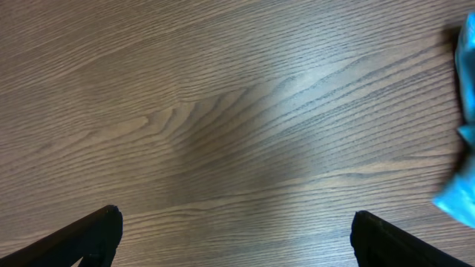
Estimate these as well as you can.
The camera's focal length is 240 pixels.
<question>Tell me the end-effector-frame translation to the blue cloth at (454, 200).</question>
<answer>9.5 inches right, 4.4 inches down, 5.3 inches forward</answer>
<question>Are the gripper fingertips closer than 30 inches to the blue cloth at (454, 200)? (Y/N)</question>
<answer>Y</answer>
